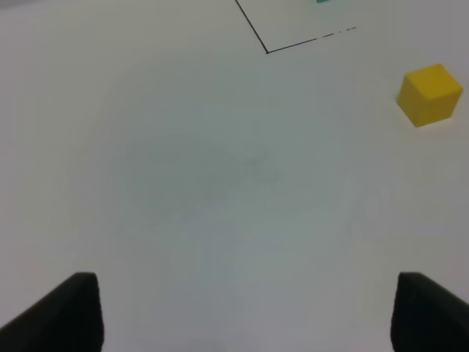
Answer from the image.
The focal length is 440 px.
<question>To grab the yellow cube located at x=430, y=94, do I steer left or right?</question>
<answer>right</answer>
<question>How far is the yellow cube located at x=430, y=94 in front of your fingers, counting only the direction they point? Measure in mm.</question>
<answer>308 millimetres</answer>
